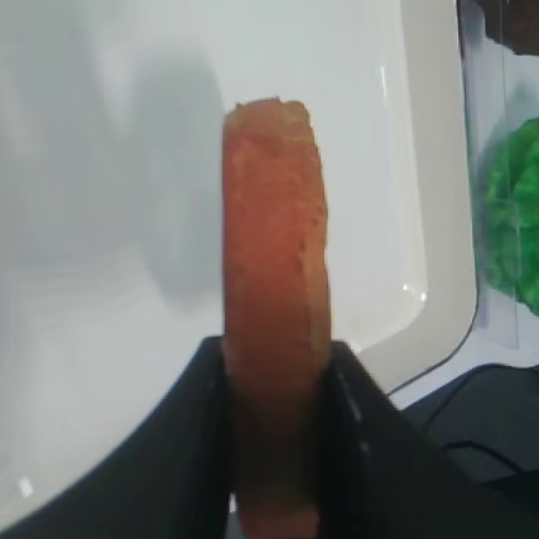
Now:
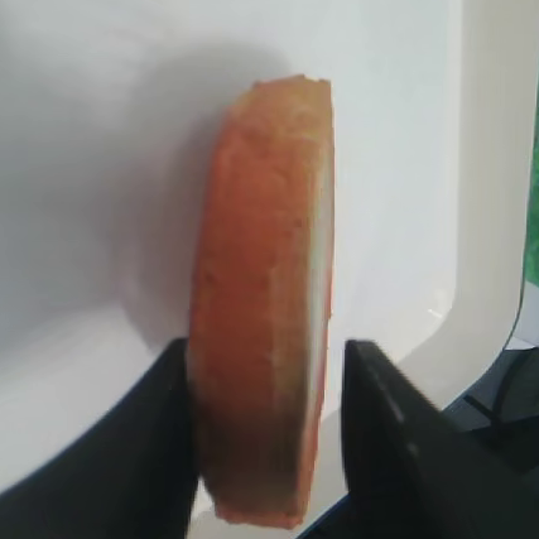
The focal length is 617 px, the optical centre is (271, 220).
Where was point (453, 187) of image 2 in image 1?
[413, 195]
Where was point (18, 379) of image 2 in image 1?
[67, 281]
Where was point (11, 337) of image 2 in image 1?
[64, 249]
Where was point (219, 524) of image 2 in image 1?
hidden
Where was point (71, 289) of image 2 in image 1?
[105, 223]
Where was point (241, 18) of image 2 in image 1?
[226, 50]
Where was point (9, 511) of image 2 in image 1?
on the gripper
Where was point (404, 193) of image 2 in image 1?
[367, 193]
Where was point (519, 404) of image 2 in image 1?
out of view
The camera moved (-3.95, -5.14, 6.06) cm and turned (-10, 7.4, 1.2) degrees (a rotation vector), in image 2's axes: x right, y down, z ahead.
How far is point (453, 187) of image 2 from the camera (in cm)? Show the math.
In image 1: (413, 195)
Lens distortion: small
Corrected for the turn = (413, 195) rotated by (10, -7.4, -1.2) degrees = (331, 85)
Shift in x = 331 - 453 = -122 px
Pixels from centre = 331 - 271 = 60 px
Depth = (focal length * move right - pixels from centre * move ahead) / shift = (617 * (-3.95) - 60 * 6.06) / (-122) = (-2437.15 - 363.6) / (-122) = -2800.75 / (-122) = 23.0 cm
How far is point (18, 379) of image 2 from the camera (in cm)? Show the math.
In image 1: (67, 281)
Lens distortion: small
Corrected for the turn = (67, 281) rotated by (10, -7.4, -1.2) degrees = (-25, 179)
Shift in y = 179 - 379 = -200 px
Pixels from centre = 179 - 220 = -41 px
Depth = (focal length * move down - pixels from centre * move ahead) / shift = (617 * (-5.14) - (-41) * 6.06) / (-200) = (-3171.38 - (-248.46)) / (-200) = -2922.92 / (-200) = 14.6 cm
